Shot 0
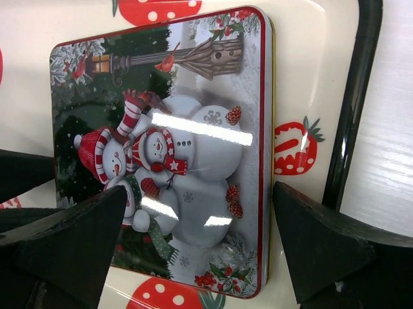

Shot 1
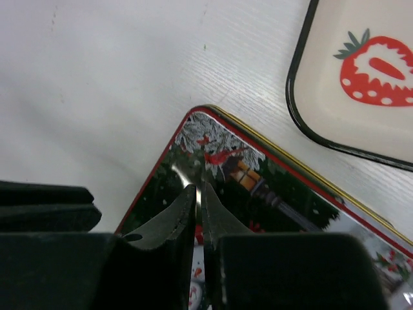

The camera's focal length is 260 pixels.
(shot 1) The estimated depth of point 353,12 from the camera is 7.0 in.
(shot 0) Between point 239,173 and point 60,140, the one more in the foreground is point 239,173.
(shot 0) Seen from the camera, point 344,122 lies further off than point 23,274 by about 2.2 in.
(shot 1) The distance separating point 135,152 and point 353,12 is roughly 8.4 in.
